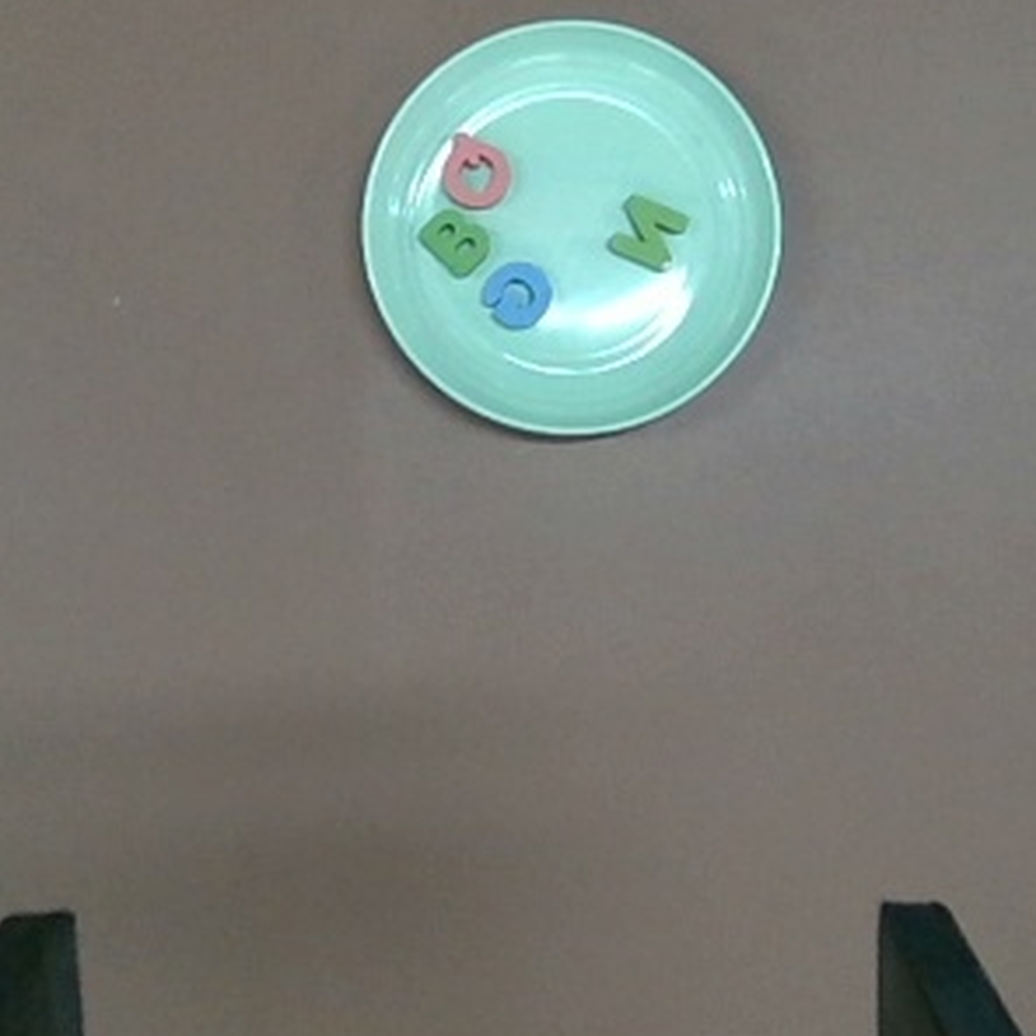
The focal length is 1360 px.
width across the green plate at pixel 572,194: 7.8 inches.
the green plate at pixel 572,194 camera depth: 26.0 inches.
